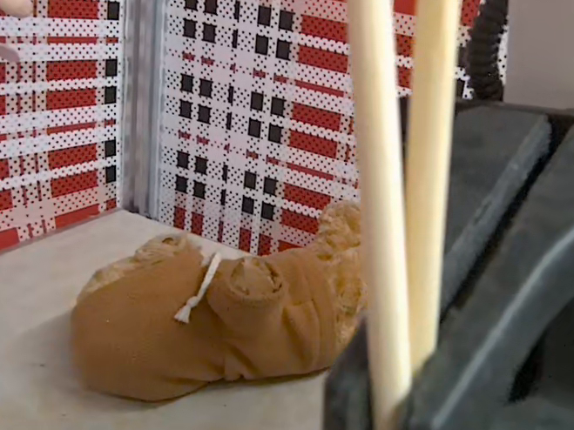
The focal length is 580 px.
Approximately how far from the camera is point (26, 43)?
2.317 feet

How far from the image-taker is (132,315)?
46.5 centimetres

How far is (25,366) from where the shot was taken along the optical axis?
0.524 m

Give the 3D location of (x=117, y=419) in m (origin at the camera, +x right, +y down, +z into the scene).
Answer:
(-0.118, 0.140, 0.473)

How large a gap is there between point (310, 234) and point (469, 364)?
0.718m

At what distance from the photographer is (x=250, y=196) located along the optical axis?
82.0 centimetres

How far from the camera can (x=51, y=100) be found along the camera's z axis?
752 millimetres

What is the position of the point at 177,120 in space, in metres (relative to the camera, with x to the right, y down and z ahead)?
(-0.141, -0.124, 0.847)

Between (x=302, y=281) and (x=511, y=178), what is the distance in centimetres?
39.7

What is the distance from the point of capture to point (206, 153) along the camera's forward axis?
83.7cm

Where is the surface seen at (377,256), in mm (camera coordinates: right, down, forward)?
(11, 4, 68)

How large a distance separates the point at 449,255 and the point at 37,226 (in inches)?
30.07

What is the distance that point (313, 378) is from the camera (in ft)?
1.737

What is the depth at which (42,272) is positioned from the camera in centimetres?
66.1

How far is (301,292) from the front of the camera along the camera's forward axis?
1.583 feet

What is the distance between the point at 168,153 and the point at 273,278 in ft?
1.518
